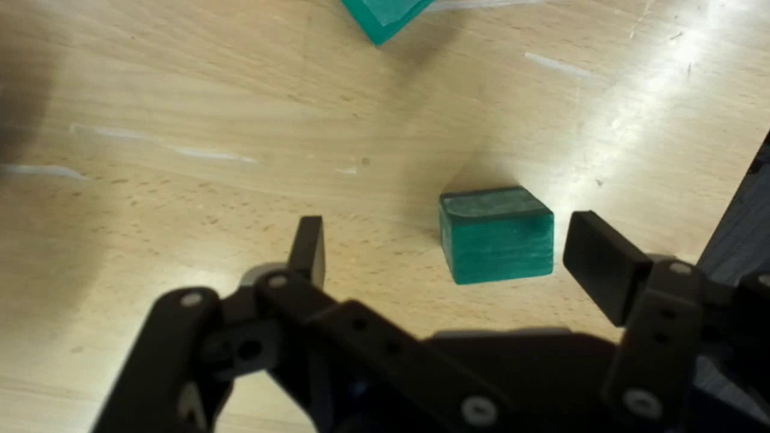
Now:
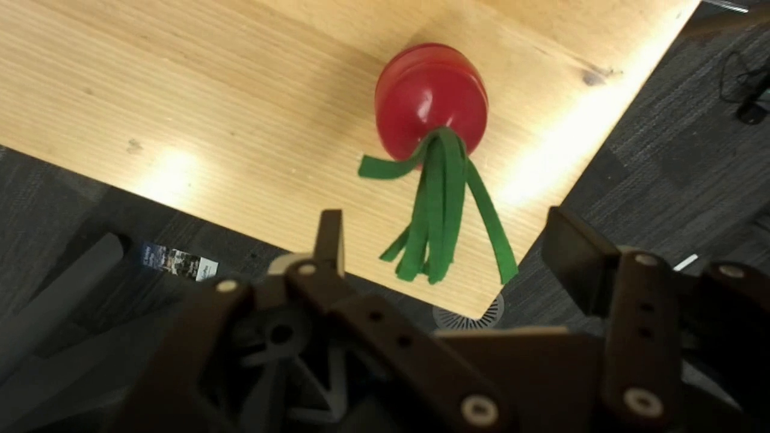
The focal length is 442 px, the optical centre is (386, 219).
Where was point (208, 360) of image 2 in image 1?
on the gripper
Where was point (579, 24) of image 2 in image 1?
hidden
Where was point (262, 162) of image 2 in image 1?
out of view
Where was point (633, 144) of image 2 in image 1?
hidden
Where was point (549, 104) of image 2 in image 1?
hidden
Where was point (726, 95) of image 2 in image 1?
hidden
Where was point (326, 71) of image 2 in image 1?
hidden
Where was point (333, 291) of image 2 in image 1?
on the gripper
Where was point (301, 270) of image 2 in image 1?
on the gripper
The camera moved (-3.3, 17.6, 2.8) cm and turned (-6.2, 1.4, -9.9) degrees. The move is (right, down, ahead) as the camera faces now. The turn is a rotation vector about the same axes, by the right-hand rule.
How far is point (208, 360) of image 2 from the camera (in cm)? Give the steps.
Same point in image 1: it moves with the camera, so can't triangulate
Depth by eye ≈ 8.4 cm
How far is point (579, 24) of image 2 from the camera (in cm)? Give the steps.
Same point in image 1: hidden, so can't triangulate
Depth by eye ≈ 26.1 cm
